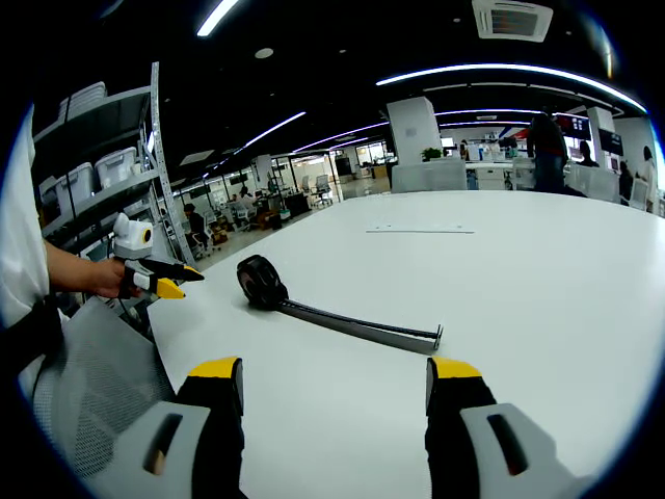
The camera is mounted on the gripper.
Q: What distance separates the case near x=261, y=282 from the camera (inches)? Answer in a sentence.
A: The z-distance from the camera to the case near x=261, y=282 is 12.9 inches.
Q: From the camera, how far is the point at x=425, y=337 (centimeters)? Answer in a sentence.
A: From the viewpoint of this photo, the point at x=425, y=337 is 19.9 centimeters away.
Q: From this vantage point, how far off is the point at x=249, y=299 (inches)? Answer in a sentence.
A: The estimated depth of the point at x=249, y=299 from the camera is 14.8 inches.
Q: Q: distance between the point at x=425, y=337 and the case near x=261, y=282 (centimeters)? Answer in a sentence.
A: The case near x=261, y=282 lies at a distance from the point at x=425, y=337 of about 24.8 centimeters.
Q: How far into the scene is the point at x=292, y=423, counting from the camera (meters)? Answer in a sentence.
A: The point at x=292, y=423 has a depth from the camera of 0.153 meters.
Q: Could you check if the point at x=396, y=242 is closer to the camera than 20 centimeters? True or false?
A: False.
